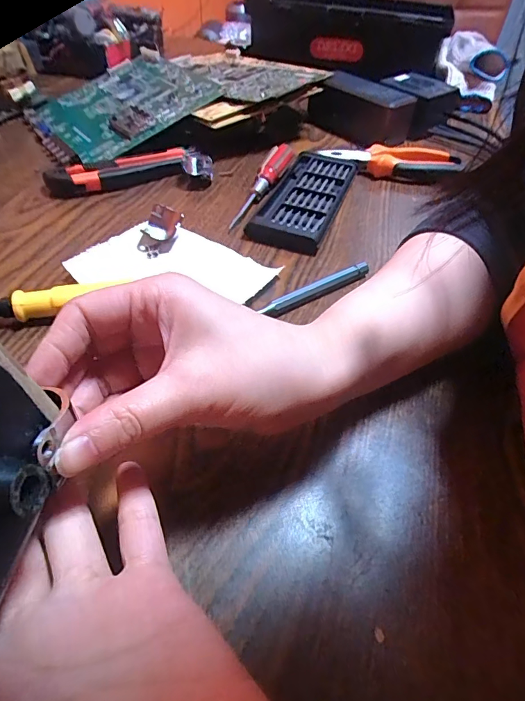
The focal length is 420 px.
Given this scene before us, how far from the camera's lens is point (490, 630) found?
0.173 metres

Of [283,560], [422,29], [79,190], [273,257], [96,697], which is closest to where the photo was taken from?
[96,697]

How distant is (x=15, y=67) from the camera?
49.9cm

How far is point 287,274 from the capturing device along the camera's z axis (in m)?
0.328

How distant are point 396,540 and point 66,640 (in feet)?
0.465

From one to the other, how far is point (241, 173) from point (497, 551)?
0.407 metres

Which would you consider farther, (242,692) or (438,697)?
(438,697)

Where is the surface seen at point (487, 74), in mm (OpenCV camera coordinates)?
(311, -381, 582)

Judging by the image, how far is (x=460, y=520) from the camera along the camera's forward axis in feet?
0.670

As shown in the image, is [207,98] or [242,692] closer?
[242,692]

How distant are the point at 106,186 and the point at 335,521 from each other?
0.365m

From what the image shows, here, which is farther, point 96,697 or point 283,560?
point 283,560

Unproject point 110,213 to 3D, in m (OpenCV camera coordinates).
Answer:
(-0.139, -0.125, 0.383)

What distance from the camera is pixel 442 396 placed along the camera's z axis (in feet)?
0.844

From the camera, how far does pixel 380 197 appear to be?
1.399 feet

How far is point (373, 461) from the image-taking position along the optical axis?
8.84 inches

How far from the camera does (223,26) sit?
2.923ft

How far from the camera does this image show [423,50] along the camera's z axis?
0.626m

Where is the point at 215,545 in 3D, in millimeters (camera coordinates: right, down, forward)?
(-21, 89, 192)

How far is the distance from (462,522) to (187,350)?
0.156 meters

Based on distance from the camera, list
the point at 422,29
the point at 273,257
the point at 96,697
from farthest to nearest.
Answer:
the point at 422,29
the point at 273,257
the point at 96,697

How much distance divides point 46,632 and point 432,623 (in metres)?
0.147

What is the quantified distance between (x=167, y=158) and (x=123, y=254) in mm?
162
